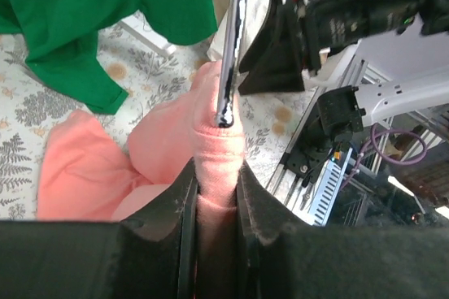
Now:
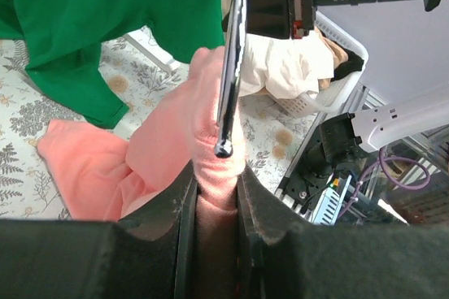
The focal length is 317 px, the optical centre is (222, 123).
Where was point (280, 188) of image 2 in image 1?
[281, 163]
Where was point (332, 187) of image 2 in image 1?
[333, 160]
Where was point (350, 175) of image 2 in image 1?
[350, 147]
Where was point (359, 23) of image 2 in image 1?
out of view
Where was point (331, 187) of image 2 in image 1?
[332, 160]
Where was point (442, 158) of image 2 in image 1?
[443, 127]
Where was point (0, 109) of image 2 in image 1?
[4, 101]
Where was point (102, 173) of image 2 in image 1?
[106, 157]
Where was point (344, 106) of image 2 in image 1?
[343, 80]
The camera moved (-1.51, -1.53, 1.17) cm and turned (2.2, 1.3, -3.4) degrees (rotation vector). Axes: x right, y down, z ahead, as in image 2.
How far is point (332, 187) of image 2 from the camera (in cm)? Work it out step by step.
In image 1: (333, 160)
Lens distortion: small
With the camera's turn undone = (333, 160) rotated by (-2.2, -1.3, 3.4) degrees = (323, 178)
Parallax in x = 323 − 332 = -9 px, too small to triangulate
Depth ≈ 65.7 cm
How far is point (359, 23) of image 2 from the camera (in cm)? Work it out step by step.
In image 1: out of view, so can't triangulate
Depth ≈ 75.1 cm
